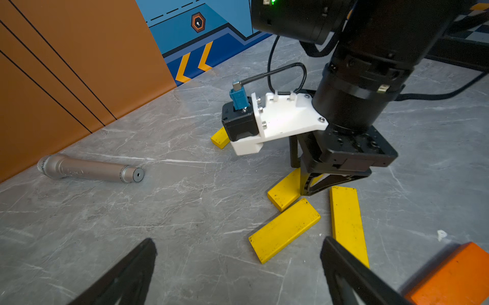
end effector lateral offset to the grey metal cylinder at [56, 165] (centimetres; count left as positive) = +36
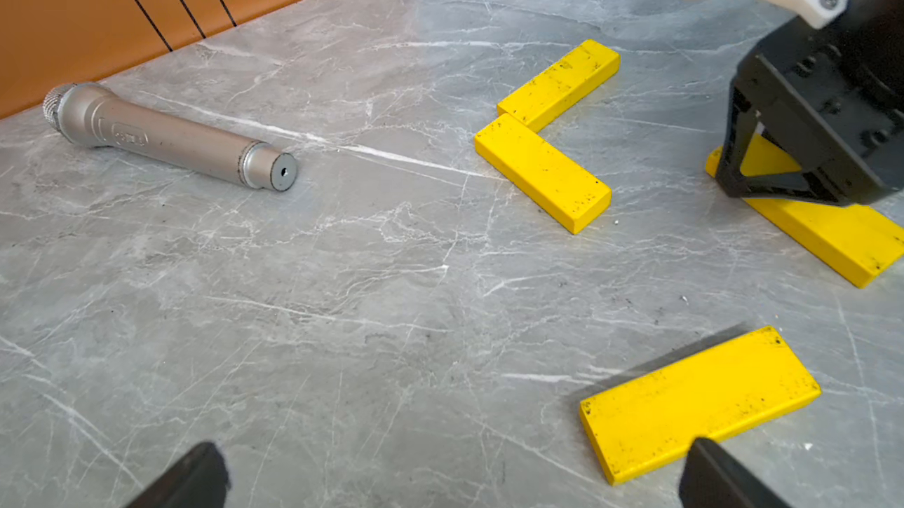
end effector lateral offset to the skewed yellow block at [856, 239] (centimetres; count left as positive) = -19
